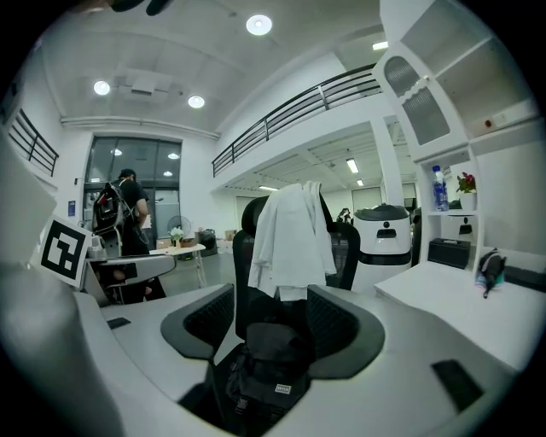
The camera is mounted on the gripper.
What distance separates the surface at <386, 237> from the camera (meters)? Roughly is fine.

Somewhere near 0.8m.

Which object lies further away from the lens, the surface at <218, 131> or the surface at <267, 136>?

The surface at <218, 131> is further.

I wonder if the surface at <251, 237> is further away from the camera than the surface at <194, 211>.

nope

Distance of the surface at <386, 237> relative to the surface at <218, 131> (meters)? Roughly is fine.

Roughly 5.8m.

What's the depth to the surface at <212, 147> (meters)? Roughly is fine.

I'd estimate 4.5m.

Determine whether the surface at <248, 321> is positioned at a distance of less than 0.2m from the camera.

nope

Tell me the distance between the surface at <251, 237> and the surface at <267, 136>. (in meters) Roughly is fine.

Around 3.1m.

